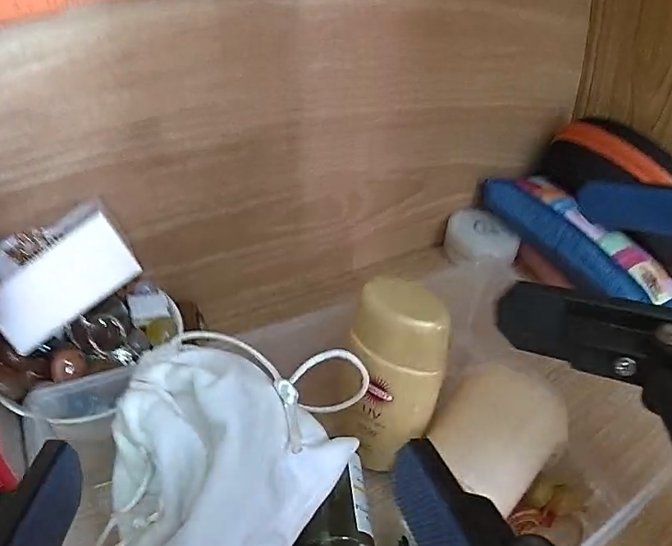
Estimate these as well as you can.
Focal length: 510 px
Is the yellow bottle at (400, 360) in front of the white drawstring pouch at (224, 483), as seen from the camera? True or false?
False
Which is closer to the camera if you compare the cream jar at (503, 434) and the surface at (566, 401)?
The cream jar at (503, 434)
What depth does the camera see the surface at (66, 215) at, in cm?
25.0cm
